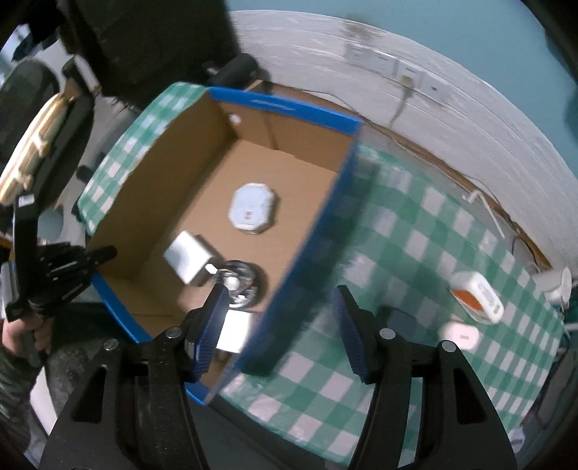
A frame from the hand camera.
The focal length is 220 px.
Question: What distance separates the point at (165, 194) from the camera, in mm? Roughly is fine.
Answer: 297 millimetres.

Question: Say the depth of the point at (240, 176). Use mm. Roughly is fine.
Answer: 334 millimetres.

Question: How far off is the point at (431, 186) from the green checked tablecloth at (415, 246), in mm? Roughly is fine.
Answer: 95 millimetres.

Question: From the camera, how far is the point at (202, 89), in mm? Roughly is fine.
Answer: 404 millimetres.

